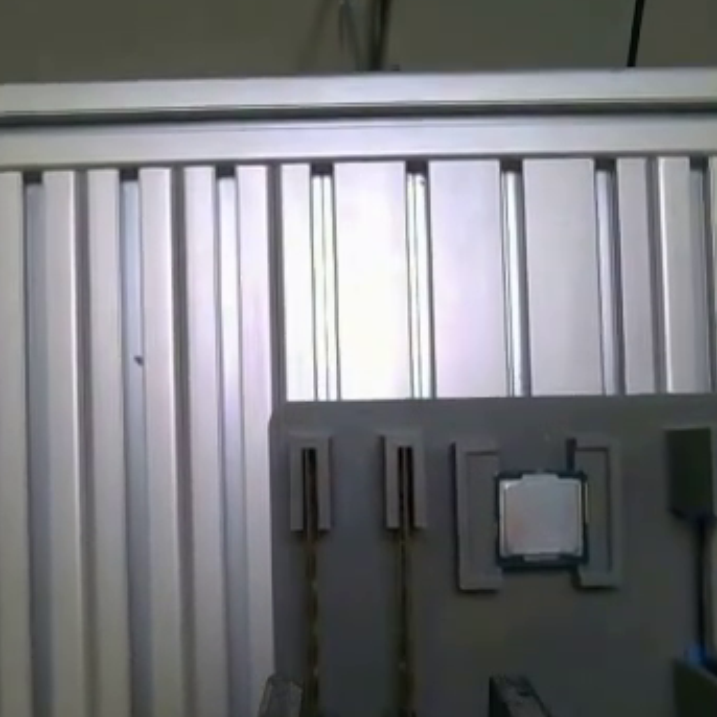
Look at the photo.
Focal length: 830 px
How broad is the small square silver processor chip? -> 3.4 cm
